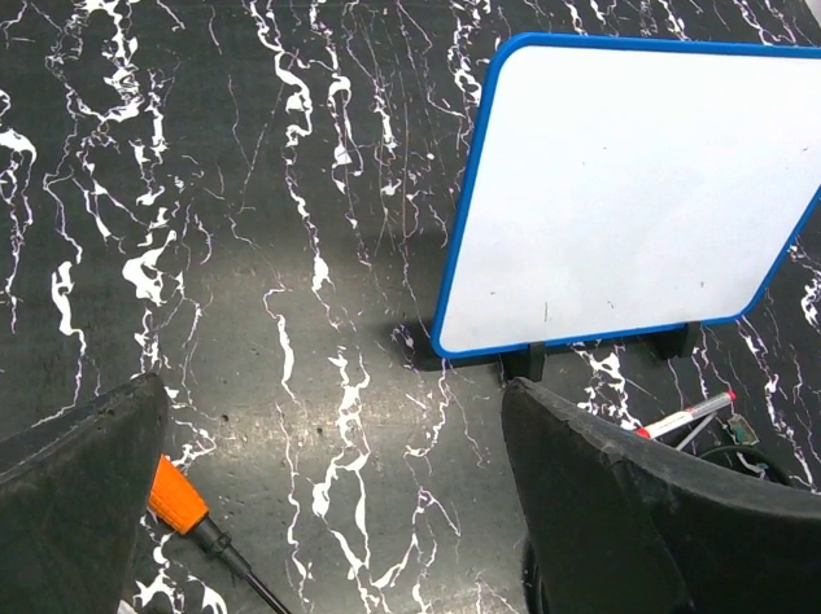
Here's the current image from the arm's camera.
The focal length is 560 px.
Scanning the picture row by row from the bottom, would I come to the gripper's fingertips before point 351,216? Yes
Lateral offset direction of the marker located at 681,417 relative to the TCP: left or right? Right
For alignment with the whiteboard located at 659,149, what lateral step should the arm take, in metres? 0.200 m to the right
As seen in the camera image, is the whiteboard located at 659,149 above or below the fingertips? Above
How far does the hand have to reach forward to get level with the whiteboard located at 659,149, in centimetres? 21.8 cm
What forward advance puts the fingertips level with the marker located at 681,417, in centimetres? 14.2 cm
